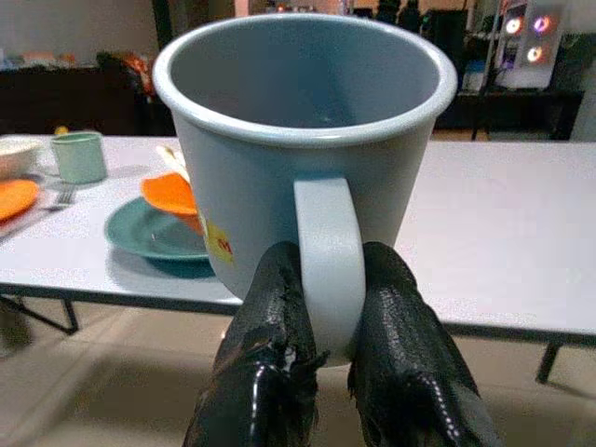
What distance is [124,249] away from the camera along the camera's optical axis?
391 millimetres

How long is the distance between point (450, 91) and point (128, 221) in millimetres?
426

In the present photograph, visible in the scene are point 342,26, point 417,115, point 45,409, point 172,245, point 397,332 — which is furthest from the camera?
point 45,409

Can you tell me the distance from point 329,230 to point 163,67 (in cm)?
6.5

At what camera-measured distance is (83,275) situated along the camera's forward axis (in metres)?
0.387

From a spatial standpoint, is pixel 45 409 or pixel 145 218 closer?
pixel 145 218

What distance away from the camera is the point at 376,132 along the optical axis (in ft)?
0.264

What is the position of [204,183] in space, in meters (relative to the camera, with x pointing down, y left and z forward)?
(-0.010, 0.026, 0.105)

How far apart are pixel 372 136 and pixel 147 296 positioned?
1.061 ft

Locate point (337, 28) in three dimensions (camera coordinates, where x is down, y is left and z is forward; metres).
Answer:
(-0.066, -0.013, 0.130)

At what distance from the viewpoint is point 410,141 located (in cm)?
8.9

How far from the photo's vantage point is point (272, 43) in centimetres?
13.4

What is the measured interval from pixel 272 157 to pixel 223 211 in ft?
0.101

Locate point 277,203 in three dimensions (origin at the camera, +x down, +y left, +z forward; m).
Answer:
(-0.004, 0.005, 0.092)

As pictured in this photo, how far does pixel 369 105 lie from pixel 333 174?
65 mm

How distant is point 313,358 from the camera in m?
0.064

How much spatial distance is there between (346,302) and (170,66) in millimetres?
80

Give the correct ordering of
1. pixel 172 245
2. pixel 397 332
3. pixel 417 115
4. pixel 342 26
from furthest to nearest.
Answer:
1. pixel 172 245
2. pixel 342 26
3. pixel 417 115
4. pixel 397 332

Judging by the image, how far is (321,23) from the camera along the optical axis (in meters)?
0.131

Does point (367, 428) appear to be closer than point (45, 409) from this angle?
Yes

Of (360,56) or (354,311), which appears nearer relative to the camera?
(354,311)

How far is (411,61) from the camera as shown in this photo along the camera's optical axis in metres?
0.112

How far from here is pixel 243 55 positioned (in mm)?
133
